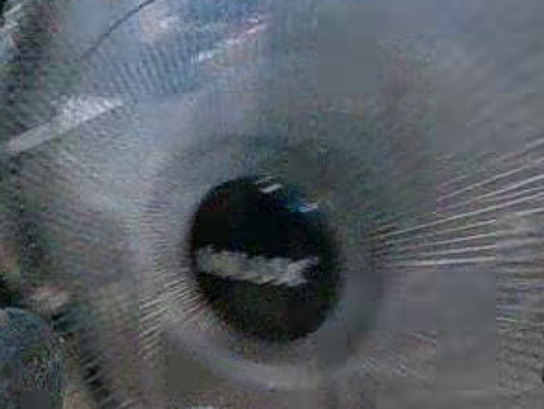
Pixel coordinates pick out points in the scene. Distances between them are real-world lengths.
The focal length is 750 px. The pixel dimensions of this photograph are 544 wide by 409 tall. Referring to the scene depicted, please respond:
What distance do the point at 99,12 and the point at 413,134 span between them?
17.8 cm

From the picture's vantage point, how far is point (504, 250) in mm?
345

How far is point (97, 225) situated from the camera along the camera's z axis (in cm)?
43.4

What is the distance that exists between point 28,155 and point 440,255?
25.2 centimetres

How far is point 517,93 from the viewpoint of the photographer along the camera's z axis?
0.336 meters

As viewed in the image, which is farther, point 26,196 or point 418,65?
point 26,196

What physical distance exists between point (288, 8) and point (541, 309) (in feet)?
0.600

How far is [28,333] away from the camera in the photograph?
0.088m

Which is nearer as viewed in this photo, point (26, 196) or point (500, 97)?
point (500, 97)

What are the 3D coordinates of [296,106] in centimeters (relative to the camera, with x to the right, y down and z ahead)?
(1.1, -4.4, 35.9)

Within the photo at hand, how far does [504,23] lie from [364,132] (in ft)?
0.241

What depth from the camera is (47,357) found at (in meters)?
0.090

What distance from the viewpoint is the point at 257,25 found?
371 mm

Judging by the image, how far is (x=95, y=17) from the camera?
40.8 centimetres

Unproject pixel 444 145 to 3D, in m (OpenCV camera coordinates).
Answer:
(0.076, -0.025, 0.344)

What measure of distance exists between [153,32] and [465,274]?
0.637 feet

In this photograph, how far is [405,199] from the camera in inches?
13.71

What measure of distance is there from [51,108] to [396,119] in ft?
0.659

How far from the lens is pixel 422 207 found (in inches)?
13.69

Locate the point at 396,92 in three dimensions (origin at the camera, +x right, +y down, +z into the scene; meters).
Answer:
(0.055, -0.049, 0.348)
